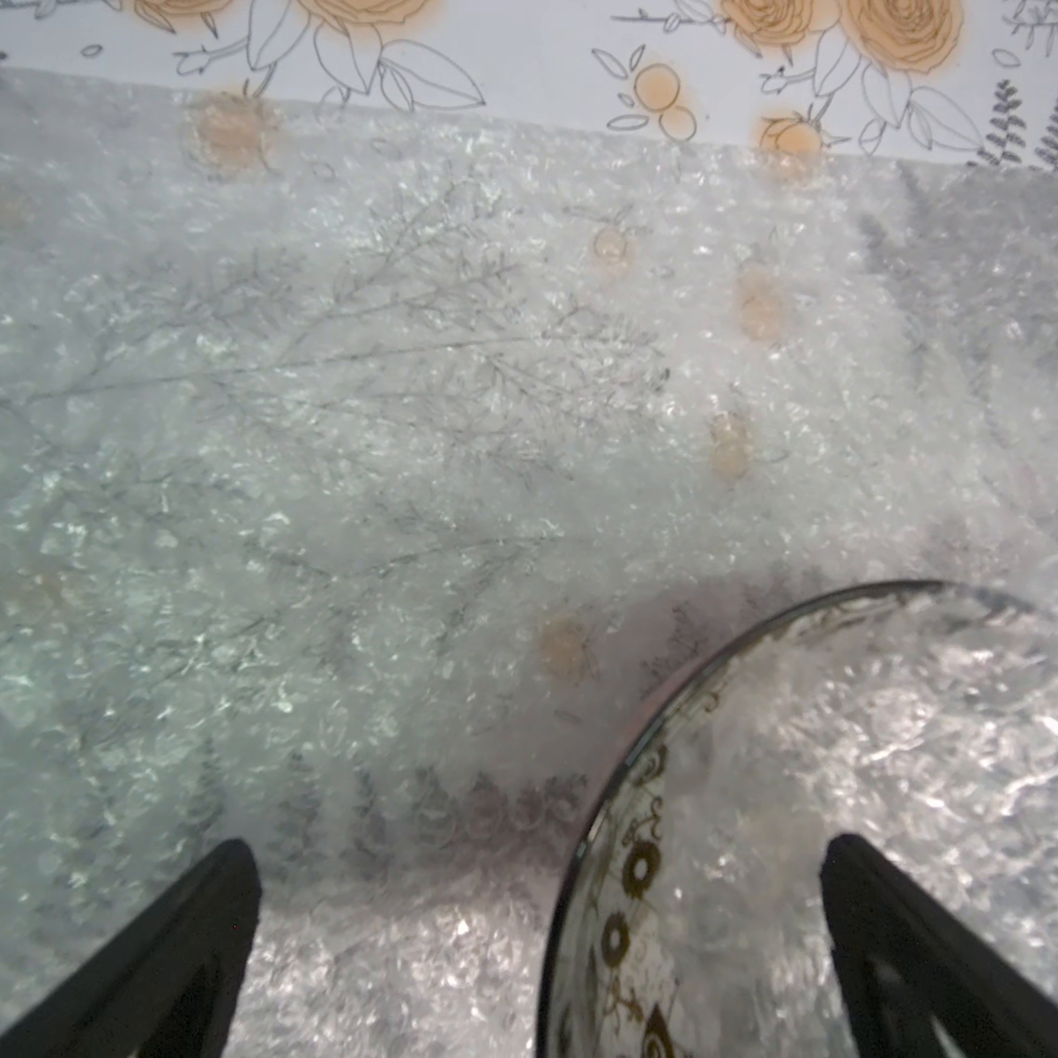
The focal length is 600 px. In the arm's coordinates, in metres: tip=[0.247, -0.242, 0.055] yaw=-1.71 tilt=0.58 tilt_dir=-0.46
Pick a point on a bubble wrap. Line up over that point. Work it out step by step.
Bubble wrap: pixel (319, 413)
Going straight down, the gripper lands at: (497, 776)
Offset right in the picture ≈ -0.040 m
Offset up in the picture ≈ 0.076 m
Picture right, in the arm's axes = (cos(yaw), sin(yaw)) = (cos(-1.71), sin(-1.71)) = (-0.139, -0.990)
Picture up, in the arm's axes = (-sin(yaw), cos(yaw)) = (0.990, -0.139)
Move = offset right · picture right + offset up · picture up = -0.040 · (-0.139, -0.990) + 0.076 · (0.990, -0.139) = (0.081, 0.029) m
Target = tip + move = (0.247, -0.242) + (0.081, 0.029) = (0.328, -0.213) m
Distance to move = √(0.081² + 0.029²) = 0.086 m
Already lined up (within 0.02 m)? 0.086 ≥ 0.02, so no
